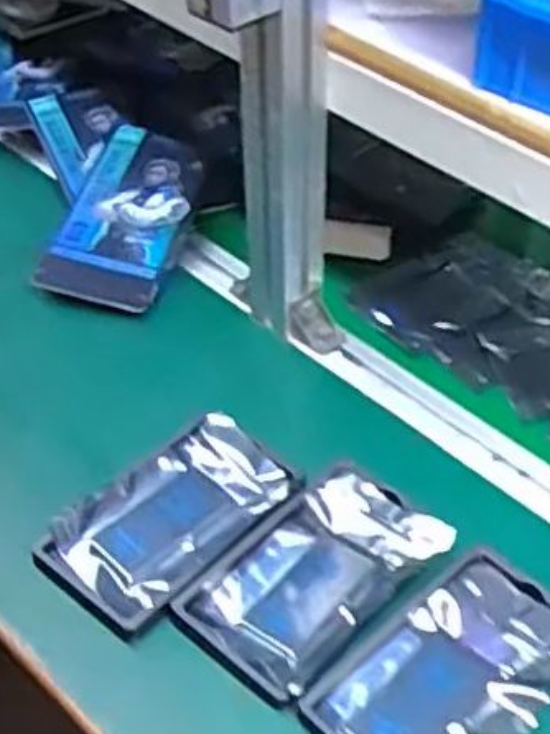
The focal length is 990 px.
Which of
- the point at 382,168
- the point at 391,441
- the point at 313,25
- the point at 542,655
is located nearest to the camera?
the point at 542,655

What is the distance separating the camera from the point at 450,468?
665mm

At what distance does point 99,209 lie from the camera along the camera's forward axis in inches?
32.37

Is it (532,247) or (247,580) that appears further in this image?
(532,247)

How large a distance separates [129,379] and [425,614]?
0.292m

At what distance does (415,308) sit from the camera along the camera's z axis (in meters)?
0.773

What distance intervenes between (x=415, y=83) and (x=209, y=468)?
27.2cm

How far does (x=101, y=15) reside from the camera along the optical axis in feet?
3.202

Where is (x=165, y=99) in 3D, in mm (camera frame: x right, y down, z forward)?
(-99, -242, 931)

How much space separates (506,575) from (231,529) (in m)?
0.172

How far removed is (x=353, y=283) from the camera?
2.611ft

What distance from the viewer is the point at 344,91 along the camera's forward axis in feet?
2.106

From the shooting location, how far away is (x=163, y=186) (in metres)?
0.833

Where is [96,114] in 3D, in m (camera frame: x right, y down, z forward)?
(-0.156, -0.220, 0.895)

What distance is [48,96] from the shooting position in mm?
908

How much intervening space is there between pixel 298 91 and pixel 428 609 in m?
0.328

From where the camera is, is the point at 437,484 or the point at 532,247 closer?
the point at 437,484

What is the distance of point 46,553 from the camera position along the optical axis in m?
0.602

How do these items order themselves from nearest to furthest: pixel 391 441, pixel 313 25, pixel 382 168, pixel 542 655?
pixel 542 655 → pixel 313 25 → pixel 391 441 → pixel 382 168

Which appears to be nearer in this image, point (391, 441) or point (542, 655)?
point (542, 655)

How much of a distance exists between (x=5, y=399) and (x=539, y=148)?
0.423 meters

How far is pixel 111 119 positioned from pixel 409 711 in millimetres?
581

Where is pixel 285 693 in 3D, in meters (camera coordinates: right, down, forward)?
(0.006, 0.179, 0.533)
